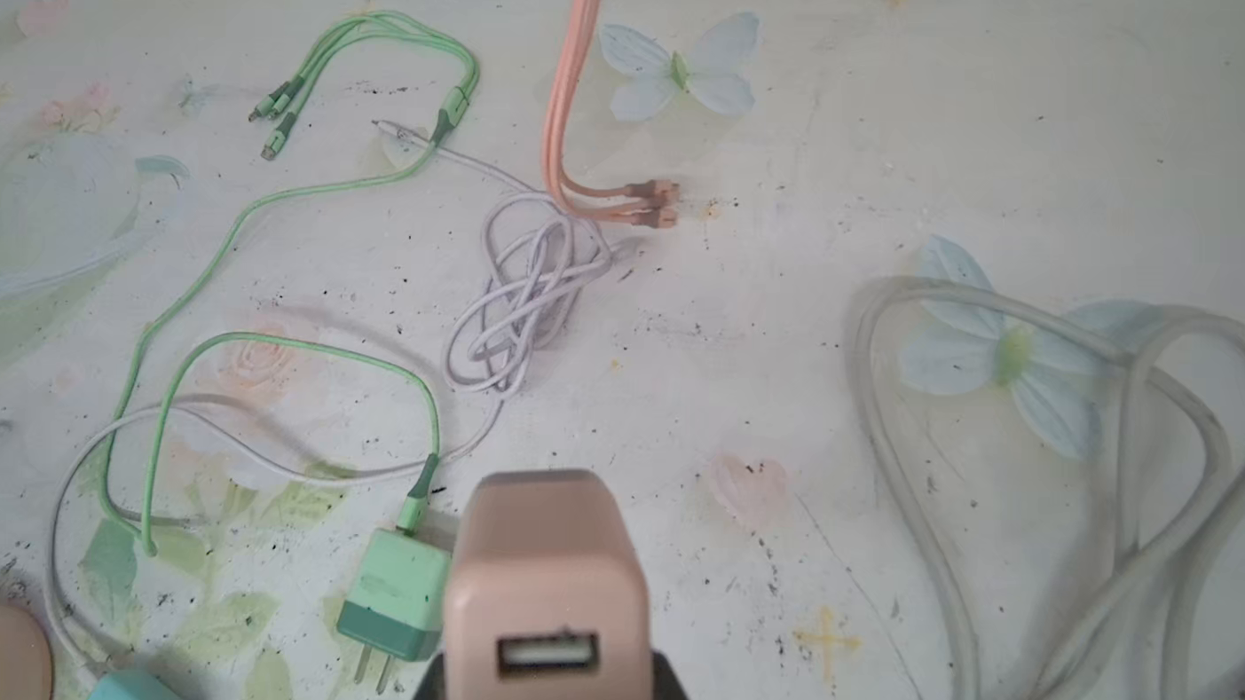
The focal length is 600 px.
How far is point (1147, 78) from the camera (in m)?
0.327
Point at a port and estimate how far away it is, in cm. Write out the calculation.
Position in the image: (563, 652)
Endpoints: (498, 654), (597, 650)
Size in pixels = √((597 - 498)² + (654 - 650)²) = 99 px
Real size ≈ 1.2 cm
Distance from the camera = focal length × real size / size in pixels = 600 × 1.2 / 99 = 7.3 cm
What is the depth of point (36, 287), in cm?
41.2
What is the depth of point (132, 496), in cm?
33.6
